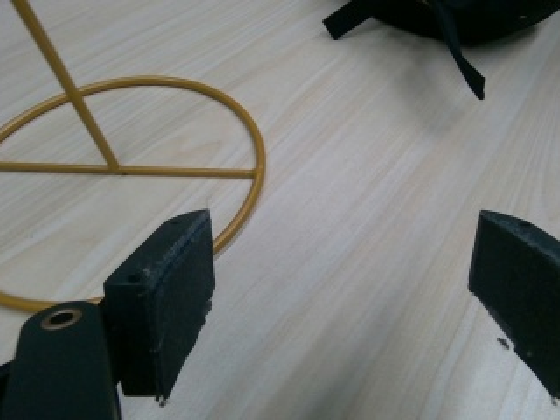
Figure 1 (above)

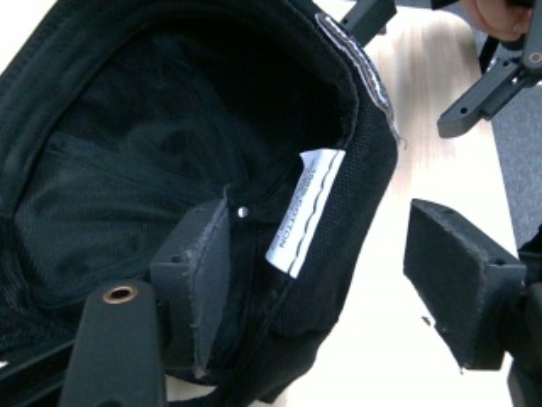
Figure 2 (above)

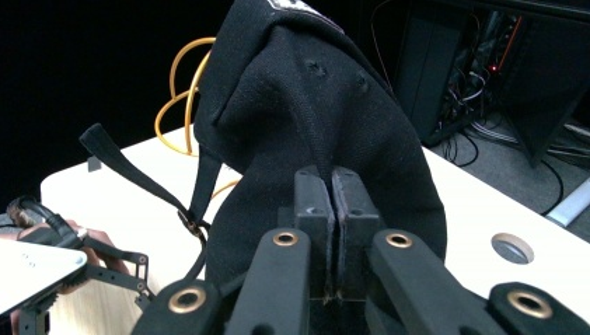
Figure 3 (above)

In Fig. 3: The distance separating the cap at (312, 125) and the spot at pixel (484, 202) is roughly 45.5 cm.
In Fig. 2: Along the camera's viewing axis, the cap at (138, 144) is 20.2 cm out.
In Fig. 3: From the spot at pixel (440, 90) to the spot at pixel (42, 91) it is 151.8 cm.
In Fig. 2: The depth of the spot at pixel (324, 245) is 10.3 cm.
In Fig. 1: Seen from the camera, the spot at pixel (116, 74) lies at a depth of 26.5 cm.
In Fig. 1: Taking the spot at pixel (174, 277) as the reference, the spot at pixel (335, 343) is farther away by 7.2 cm.
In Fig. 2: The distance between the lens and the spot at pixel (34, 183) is 19.5 cm.
